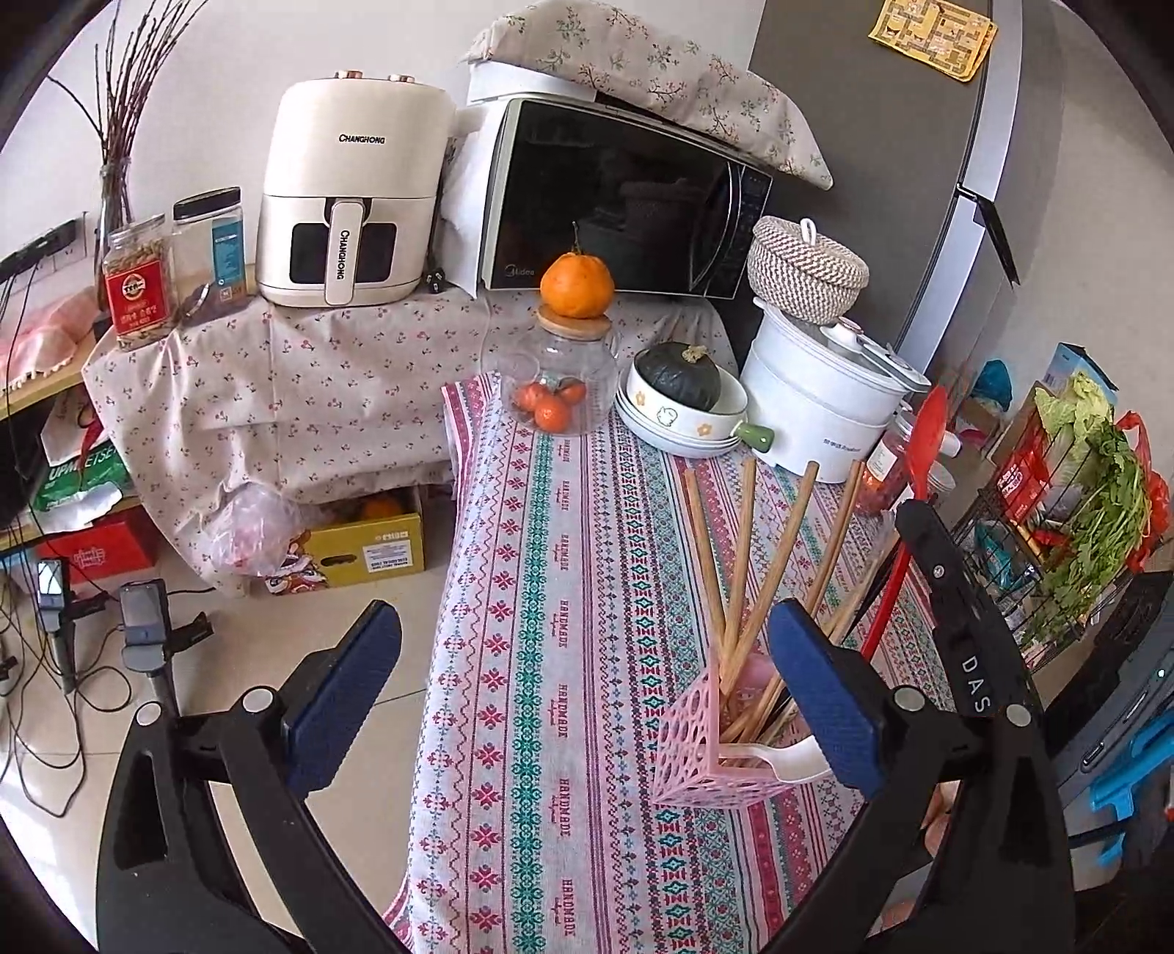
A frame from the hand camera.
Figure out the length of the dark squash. 101 mm
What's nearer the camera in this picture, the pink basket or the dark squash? The pink basket
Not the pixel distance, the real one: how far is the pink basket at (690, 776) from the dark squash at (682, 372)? 400 mm
